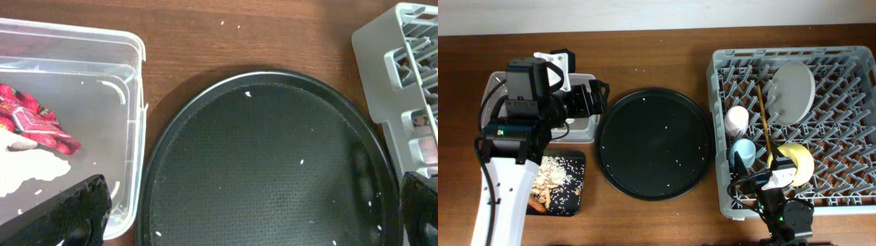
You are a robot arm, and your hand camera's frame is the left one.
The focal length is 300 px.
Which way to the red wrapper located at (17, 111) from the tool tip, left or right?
Left, no doubt.
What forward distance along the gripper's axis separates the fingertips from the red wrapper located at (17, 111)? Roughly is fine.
That'd be 19 centimeters.
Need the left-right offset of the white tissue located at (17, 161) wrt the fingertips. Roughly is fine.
It's 23 centimeters to the left.
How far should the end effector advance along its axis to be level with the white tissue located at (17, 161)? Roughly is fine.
Estimated 15 centimeters.
